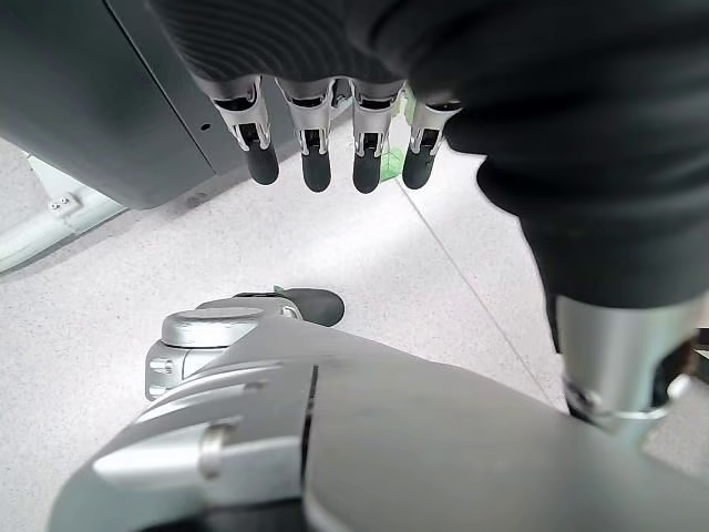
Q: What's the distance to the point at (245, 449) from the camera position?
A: 8.2 cm
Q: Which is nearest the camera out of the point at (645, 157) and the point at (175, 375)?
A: the point at (645, 157)
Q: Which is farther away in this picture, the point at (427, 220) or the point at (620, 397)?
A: the point at (427, 220)
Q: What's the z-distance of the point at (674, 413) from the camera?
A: 66.8 cm
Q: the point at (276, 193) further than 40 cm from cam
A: yes
